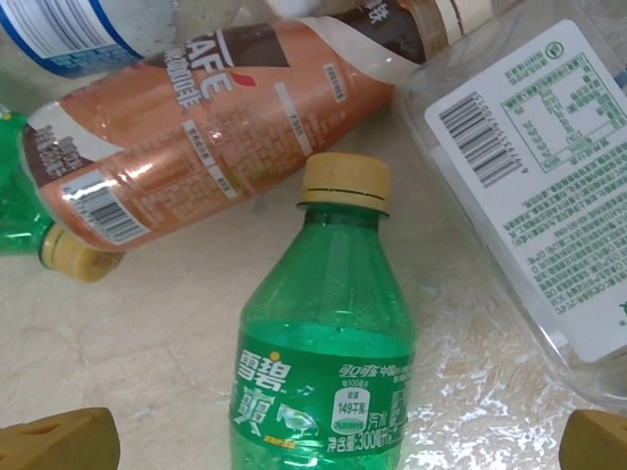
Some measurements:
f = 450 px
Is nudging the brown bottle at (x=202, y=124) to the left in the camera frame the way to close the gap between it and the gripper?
No
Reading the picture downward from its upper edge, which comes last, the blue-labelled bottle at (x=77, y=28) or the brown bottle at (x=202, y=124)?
The brown bottle
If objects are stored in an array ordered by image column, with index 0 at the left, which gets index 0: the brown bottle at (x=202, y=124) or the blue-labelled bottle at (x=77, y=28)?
The blue-labelled bottle
